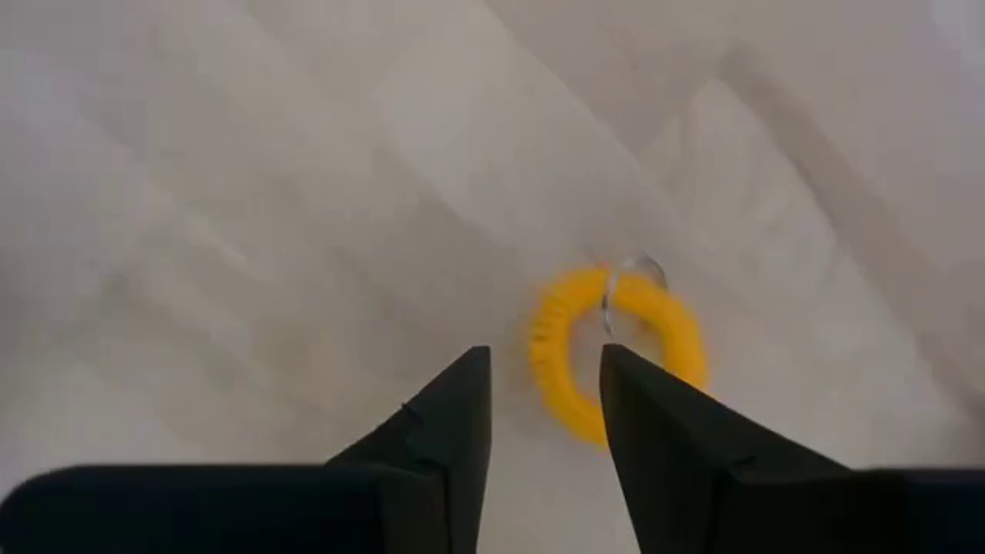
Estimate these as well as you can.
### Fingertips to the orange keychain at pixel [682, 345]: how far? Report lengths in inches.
2.0

